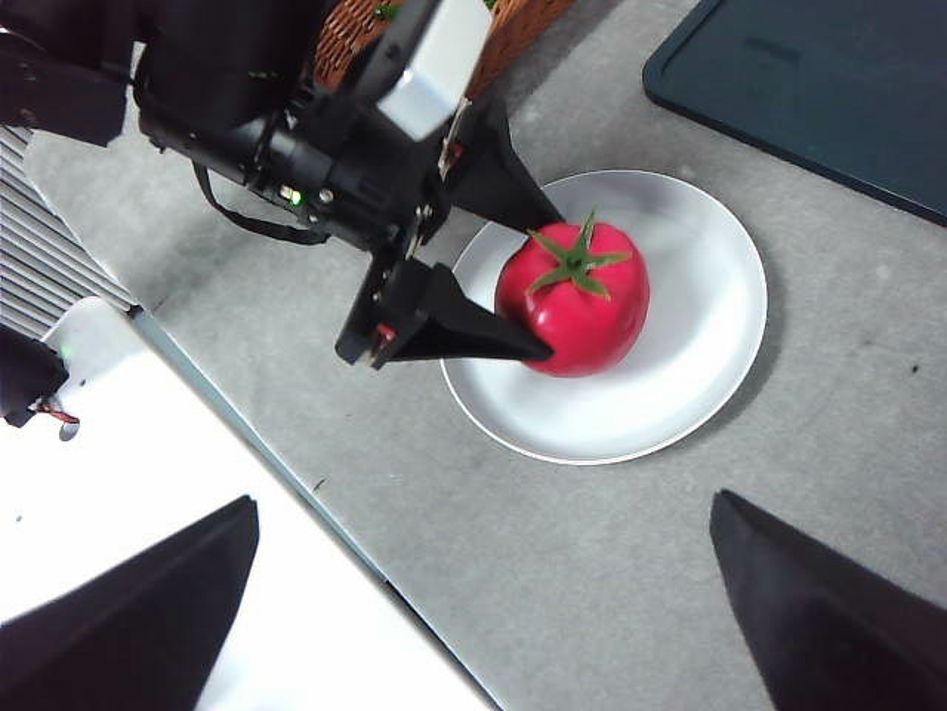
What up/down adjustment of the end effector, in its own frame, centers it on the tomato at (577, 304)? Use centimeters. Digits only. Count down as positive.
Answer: 2.2
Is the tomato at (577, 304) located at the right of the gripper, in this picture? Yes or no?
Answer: Yes.
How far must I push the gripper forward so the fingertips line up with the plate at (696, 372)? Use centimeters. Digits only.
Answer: 22.5
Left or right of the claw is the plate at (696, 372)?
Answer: right
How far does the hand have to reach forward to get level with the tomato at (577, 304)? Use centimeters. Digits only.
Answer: 20.3
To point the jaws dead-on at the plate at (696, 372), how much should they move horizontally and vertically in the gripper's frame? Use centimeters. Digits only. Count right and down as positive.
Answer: (11.2, 6.7)
